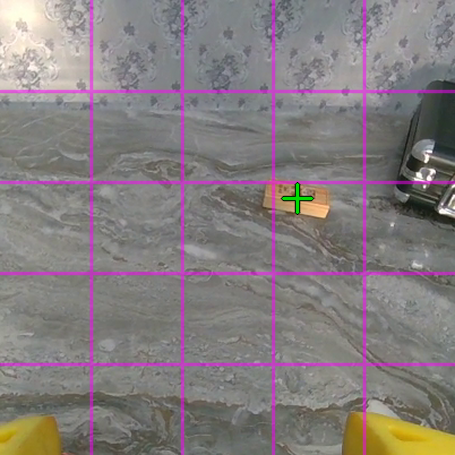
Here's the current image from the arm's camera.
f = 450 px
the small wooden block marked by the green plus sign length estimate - 6.0 centimeters.
